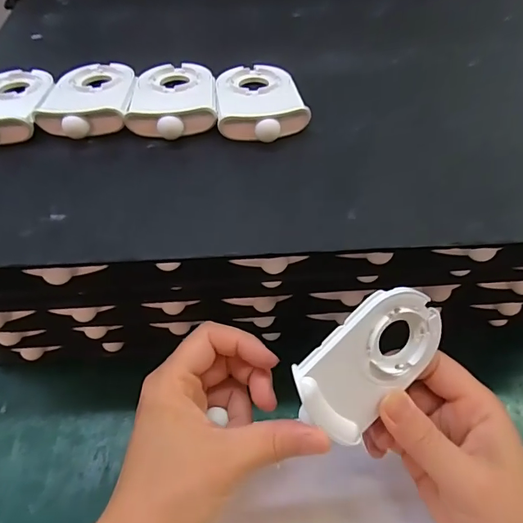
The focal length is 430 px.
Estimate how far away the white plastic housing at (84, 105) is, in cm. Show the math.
Endpoints: (36, 110), (127, 109)
True size ≈ 6.3 cm
Apparent size = √((127 − 36)² + (110 − 109)²) = 91 px
Distance = focal length × true size ÷ apparent size = 430 × 6.3 ÷ 91 = 29.8 cm
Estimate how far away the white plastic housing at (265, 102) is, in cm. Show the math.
Endpoints: (217, 110), (310, 110)
True size ≈ 6.3 cm
Apparent size = 310 − 217 = 93 px
Distance = focal length × true size ÷ apparent size = 430 × 6.3 ÷ 93 = 29.1 cm
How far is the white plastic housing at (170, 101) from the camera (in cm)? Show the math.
Endpoints: (125, 115), (217, 115)
True size ≈ 6.3 cm
Apparent size = 217 − 125 = 92 px
Distance = focal length × true size ÷ apparent size = 430 × 6.3 ÷ 92 = 29.4 cm
